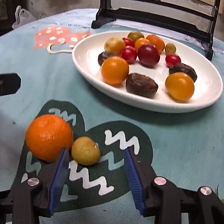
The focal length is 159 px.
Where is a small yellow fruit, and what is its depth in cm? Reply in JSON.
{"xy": [85, 150], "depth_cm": 13.8}
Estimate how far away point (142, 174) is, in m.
0.086
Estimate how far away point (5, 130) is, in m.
0.173
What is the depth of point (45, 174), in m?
0.083
